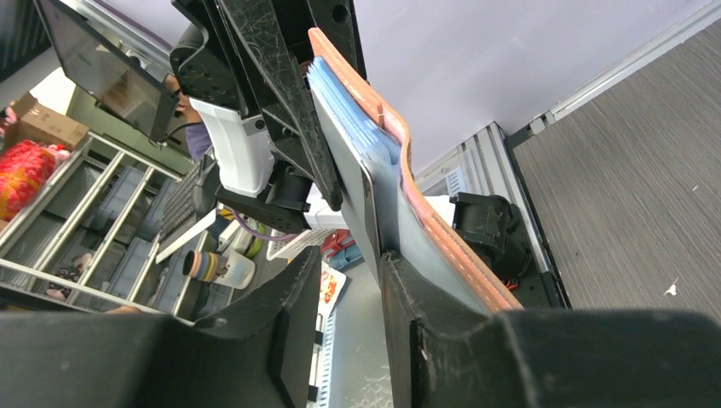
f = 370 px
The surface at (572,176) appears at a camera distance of 53.0 cm.
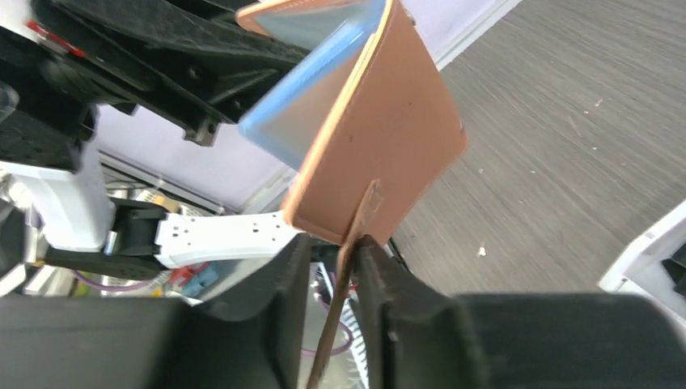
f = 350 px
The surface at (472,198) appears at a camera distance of 50.1 cm.
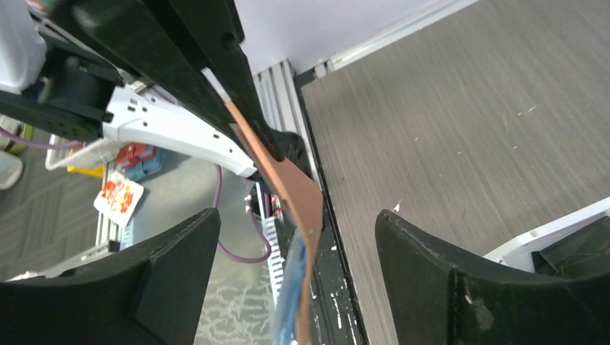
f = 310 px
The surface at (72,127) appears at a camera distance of 34.8 cm.
